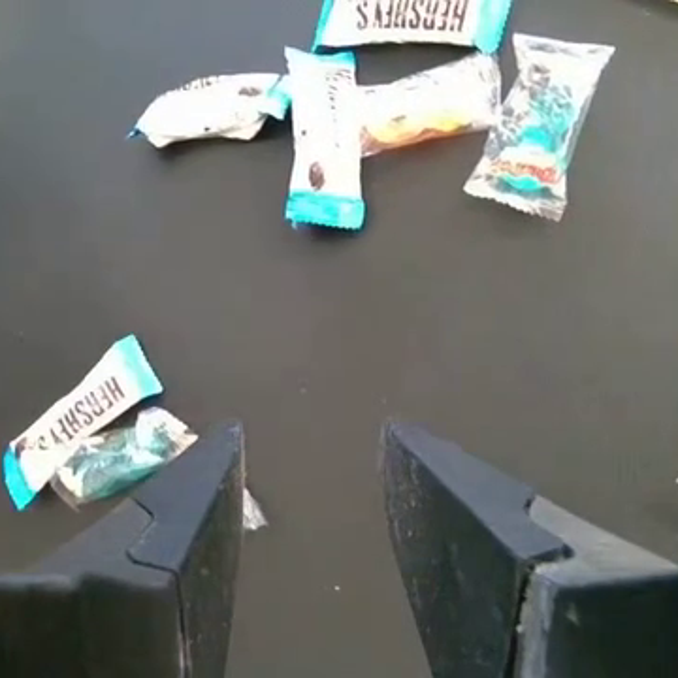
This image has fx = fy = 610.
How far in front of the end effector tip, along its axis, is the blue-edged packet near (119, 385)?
0.169 m
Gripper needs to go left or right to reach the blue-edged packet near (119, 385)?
left
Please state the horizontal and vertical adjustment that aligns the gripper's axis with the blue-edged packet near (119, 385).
left: 0.079 m, down: 0.067 m
